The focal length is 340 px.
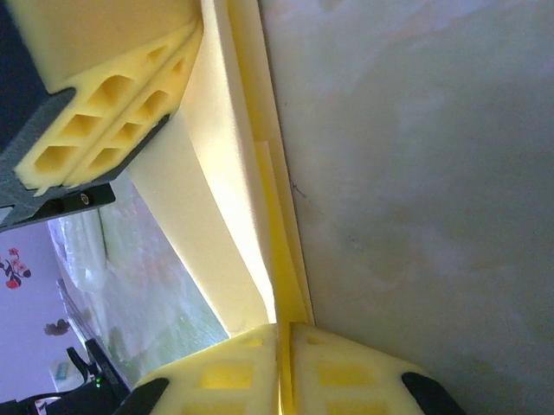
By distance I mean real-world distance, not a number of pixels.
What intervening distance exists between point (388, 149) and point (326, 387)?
44 millimetres

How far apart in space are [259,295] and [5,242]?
0.617 metres

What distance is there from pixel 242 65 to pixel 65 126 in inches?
1.79

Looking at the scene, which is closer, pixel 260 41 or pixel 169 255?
pixel 260 41

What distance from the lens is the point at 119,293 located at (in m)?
0.254

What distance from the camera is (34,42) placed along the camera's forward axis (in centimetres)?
6.4

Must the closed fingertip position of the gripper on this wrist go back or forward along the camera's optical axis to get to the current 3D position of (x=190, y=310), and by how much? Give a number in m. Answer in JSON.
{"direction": "forward", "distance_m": 0.060}

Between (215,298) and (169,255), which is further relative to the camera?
(169,255)

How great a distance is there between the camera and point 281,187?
3.24 inches

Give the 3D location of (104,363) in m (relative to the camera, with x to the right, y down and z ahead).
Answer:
(-0.207, 0.184, 0.395)

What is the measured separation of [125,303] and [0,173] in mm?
198

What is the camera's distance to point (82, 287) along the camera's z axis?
23.7cm

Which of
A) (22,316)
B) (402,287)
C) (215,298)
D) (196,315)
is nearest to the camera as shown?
(402,287)

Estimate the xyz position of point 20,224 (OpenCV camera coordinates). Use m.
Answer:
(-0.079, 0.005, 0.102)

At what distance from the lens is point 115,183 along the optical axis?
0.612 feet

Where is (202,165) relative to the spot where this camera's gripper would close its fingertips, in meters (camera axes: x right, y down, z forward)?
(-0.026, -0.050, 0.011)

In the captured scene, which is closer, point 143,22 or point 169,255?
point 143,22

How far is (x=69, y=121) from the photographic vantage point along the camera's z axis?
8.1 cm

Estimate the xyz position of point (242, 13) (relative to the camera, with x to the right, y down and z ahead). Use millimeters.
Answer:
(-8, -44, 76)

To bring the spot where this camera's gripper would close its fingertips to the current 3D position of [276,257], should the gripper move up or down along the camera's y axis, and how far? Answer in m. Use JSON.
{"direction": "up", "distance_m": 0.024}

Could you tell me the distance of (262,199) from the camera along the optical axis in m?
0.085

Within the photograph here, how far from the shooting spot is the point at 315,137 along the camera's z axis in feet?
0.236

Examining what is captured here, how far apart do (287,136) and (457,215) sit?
0.131 feet

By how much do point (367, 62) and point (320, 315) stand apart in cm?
6.0

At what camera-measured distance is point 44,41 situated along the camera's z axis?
6.4 cm

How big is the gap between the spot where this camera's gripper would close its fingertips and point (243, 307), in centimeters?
2.3

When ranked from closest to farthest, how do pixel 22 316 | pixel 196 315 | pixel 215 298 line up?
pixel 215 298
pixel 196 315
pixel 22 316
